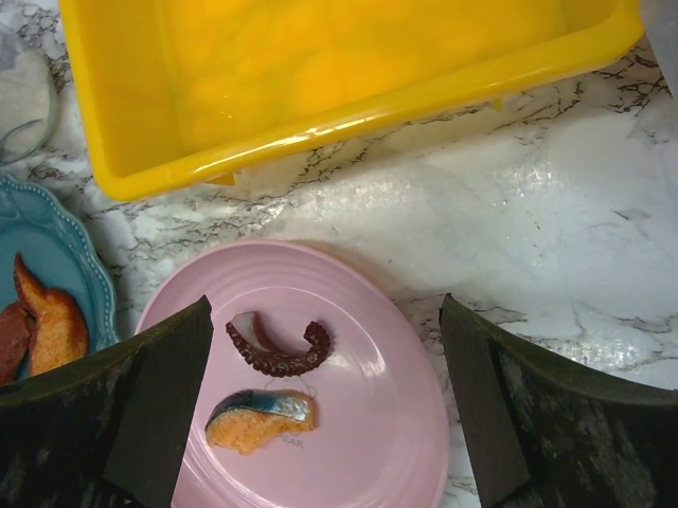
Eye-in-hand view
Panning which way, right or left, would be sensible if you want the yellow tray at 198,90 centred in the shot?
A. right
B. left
B. left
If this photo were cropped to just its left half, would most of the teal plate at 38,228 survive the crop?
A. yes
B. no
A. yes
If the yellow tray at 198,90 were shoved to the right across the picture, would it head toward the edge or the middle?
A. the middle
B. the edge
A. the middle
